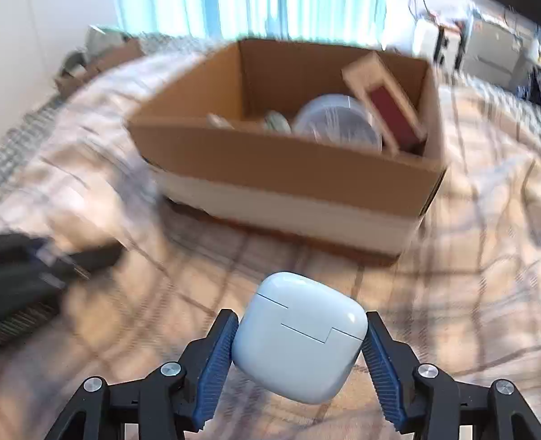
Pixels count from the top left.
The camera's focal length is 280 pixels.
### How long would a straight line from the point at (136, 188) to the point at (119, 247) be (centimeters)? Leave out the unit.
10.6

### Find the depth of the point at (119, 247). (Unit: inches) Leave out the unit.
6.8

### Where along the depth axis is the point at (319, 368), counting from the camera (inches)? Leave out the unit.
3.6

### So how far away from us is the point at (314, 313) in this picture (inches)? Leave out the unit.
3.9

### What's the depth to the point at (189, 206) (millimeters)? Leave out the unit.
262

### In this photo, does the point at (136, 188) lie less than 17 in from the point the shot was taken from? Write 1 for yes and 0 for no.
1

